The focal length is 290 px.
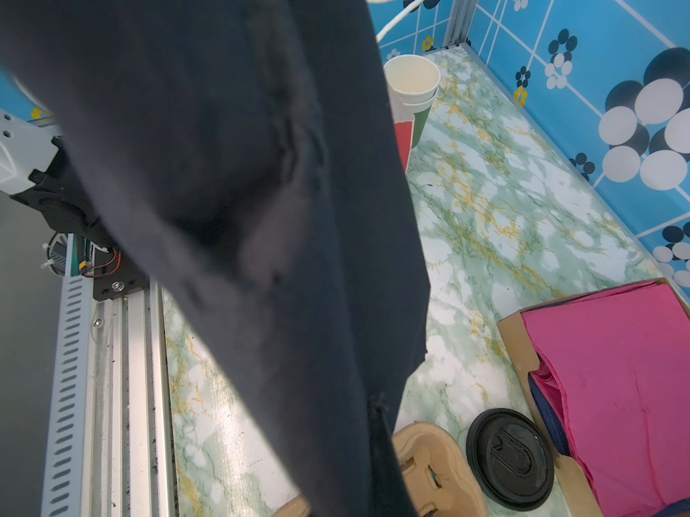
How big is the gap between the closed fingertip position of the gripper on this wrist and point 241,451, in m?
0.312

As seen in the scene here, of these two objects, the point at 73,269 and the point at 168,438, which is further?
the point at 73,269

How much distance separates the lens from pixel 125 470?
32.9 centimetres

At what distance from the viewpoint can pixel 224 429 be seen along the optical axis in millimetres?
346

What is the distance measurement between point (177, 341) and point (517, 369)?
1.443ft

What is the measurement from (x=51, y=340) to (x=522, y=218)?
0.705m

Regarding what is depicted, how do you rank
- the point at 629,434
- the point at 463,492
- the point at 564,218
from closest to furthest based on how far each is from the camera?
the point at 463,492
the point at 629,434
the point at 564,218

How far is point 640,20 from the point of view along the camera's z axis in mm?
382

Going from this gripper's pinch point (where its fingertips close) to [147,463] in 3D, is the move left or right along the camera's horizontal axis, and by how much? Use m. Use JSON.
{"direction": "left", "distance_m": 0.224}

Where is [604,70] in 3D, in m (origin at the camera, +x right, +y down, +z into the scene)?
(0.410, -0.278, 0.441)

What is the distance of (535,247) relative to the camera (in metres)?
0.454

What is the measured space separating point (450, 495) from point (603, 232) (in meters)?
0.452

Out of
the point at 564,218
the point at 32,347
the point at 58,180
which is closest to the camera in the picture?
the point at 58,180

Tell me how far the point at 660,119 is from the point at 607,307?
0.273 m

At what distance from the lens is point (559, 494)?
1.055 ft

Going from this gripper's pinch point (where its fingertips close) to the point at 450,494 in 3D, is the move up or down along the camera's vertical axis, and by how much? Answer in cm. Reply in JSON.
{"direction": "down", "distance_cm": 16.2}

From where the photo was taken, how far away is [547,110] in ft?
1.788

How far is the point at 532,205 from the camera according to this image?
489 mm

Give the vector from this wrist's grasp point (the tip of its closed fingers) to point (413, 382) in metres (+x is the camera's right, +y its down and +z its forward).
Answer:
(0.086, 0.098, 0.273)

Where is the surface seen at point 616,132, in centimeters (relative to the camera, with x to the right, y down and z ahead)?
(43.7, -19.1, 45.2)

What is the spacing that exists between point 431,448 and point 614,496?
186 mm

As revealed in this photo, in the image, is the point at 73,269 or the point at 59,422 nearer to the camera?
the point at 59,422

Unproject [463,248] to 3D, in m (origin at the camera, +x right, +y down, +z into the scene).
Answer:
(0.187, -0.015, 0.451)

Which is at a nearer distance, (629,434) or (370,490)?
(370,490)

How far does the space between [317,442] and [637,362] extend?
444 mm

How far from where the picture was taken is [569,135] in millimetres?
522

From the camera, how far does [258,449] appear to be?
338 millimetres
